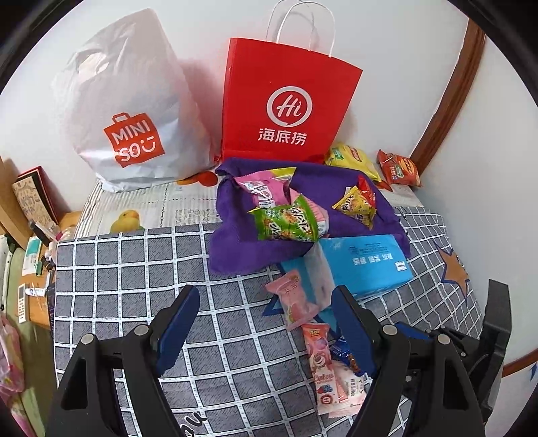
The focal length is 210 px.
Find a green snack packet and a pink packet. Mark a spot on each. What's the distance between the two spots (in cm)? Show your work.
Green snack packet: at (284, 222), depth: about 25.4 cm
Pink packet: at (299, 311), depth: about 23.8 cm
Difference in the image plane: about 11.1 cm
Depth difference = 25.4 - 23.8 = 1.6 cm
Distance = sqrt(difference in the image plane^2 + depth difference^2) = sqrt(11.1^2 + 1.6^2) = 11.2 cm
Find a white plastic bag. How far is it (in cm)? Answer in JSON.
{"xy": [127, 110], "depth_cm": 20.6}
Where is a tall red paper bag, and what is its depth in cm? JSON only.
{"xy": [286, 96], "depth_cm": 30.0}
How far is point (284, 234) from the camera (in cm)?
26.3
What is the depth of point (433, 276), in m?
0.331
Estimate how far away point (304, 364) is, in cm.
21.0
